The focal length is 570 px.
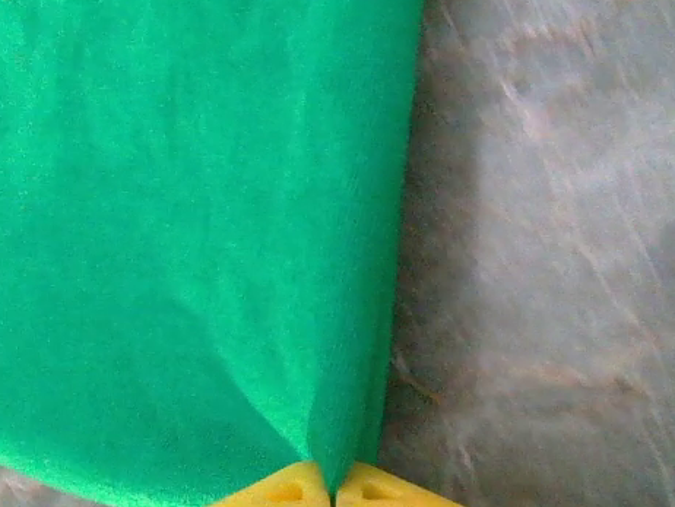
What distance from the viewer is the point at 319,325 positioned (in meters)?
0.11

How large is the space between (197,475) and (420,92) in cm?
8.9

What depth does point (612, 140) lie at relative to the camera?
86 mm

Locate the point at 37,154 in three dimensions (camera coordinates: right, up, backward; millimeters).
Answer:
(-83, 27, -158)

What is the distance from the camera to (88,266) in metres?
0.14

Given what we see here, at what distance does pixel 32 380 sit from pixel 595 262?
142 millimetres

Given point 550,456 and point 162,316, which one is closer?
point 550,456

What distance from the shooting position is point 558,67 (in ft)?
0.30

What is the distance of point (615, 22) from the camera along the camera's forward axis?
0.09m

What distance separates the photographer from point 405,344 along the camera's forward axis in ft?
0.34

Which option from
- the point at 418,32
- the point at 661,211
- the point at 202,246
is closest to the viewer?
the point at 661,211

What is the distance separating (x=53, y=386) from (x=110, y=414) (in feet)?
0.08

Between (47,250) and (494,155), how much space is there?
121mm

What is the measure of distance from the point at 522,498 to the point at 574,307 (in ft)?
0.10

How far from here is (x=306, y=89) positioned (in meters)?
0.11

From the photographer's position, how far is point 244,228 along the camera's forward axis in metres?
0.12

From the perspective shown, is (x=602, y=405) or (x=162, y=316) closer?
(x=602, y=405)

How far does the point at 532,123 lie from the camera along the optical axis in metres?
0.09

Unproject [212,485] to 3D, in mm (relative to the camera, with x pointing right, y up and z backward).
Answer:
(-26, -48, -115)

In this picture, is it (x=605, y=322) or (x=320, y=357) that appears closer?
(x=605, y=322)

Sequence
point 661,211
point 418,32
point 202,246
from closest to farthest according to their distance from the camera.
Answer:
point 661,211, point 418,32, point 202,246

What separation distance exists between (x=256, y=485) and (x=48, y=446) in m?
0.09

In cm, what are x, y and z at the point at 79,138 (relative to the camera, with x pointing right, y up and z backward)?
(-6.7, 3.0, -14.9)
